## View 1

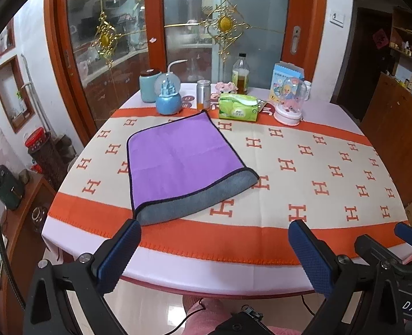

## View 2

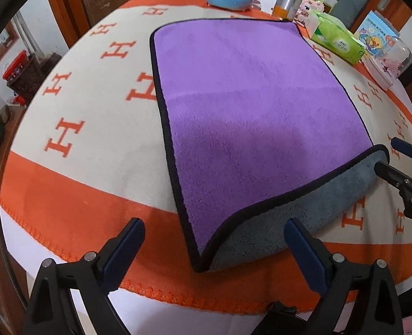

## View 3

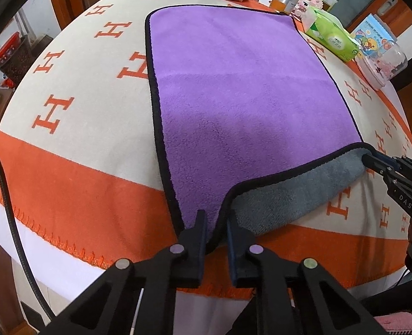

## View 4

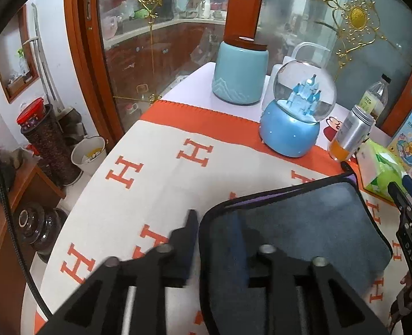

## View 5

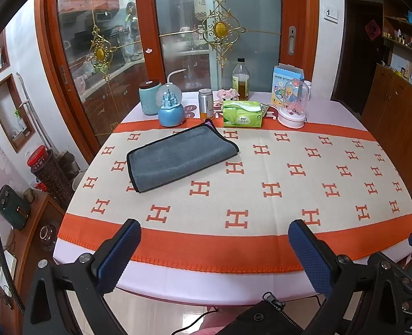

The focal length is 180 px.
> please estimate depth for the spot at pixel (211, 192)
about 16.4 inches
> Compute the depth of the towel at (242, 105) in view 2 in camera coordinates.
about 6.7 inches
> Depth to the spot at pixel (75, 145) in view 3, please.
about 5.1 inches
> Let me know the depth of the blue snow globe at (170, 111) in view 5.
about 23.3 inches
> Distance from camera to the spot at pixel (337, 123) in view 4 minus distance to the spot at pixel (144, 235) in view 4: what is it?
about 7.4 inches
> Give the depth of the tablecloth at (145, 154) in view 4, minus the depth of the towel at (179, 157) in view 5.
-9.4 inches
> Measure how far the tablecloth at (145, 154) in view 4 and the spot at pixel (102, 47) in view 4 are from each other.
about 31.7 inches
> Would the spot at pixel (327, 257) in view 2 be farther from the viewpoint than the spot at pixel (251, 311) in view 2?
no
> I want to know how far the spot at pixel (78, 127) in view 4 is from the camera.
about 40.0 inches
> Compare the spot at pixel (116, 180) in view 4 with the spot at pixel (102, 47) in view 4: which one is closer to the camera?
the spot at pixel (116, 180) in view 4
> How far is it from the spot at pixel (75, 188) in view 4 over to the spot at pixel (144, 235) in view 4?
about 50.3 inches
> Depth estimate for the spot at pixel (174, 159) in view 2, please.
about 5.8 inches
